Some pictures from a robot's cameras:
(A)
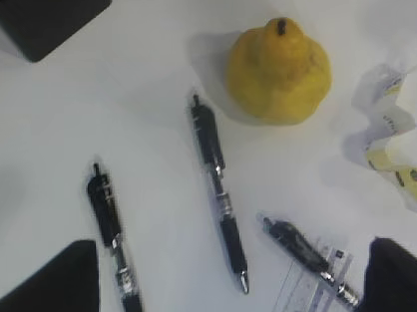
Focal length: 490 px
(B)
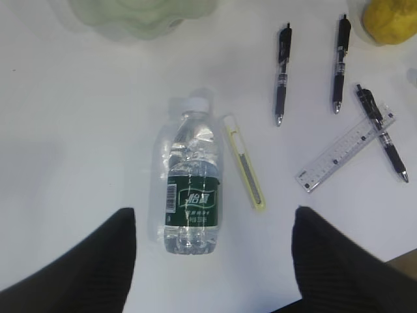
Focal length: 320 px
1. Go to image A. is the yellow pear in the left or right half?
Right.
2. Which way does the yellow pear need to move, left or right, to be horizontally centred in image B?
Left.
